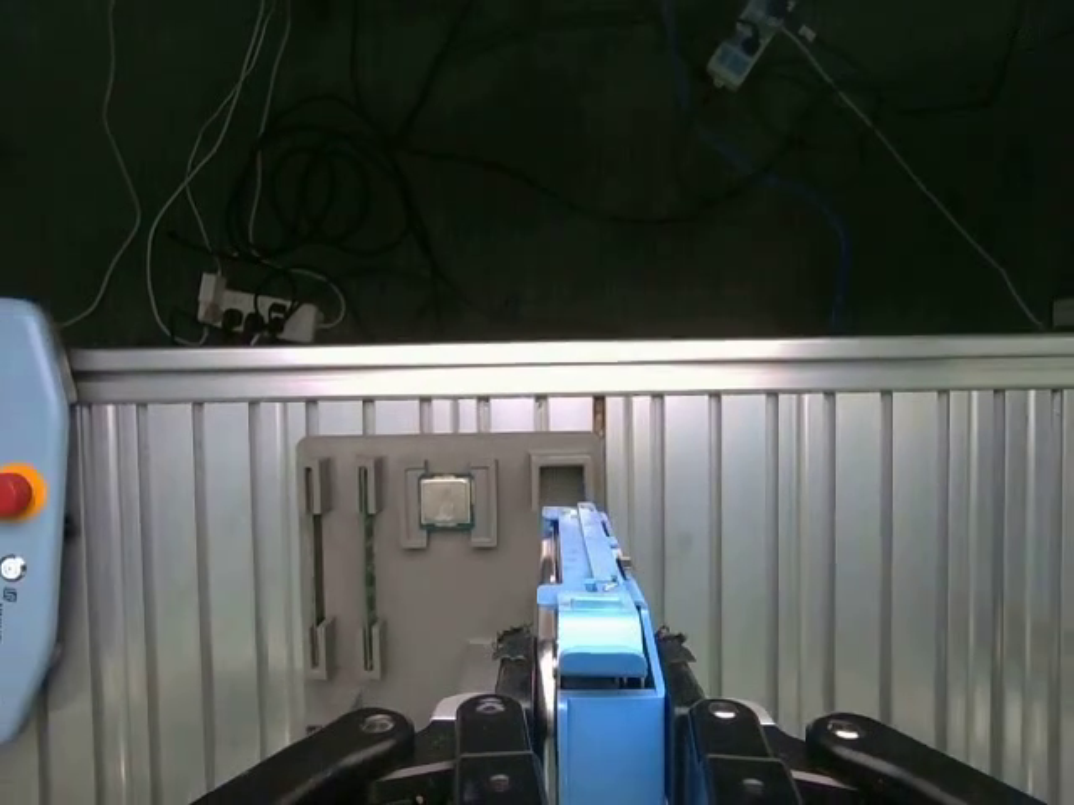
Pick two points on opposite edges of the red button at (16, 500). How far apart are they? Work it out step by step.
True size ≈ 2.7 cm
Edges: (16, 473), (16, 517)
Size in the image = 517 − 473 = 44 px
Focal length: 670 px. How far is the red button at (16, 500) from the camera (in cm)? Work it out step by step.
Depth = focal length × true size / size in the image = 670 × 2.7 / 44 = 41.1 cm
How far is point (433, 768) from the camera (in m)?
0.102
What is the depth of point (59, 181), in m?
1.295
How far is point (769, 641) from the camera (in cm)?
46.1
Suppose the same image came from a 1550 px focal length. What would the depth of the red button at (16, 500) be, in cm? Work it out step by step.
Depth = focal length × true size / size in the image = 1550 × 2.7 / 44 = 95.1 cm
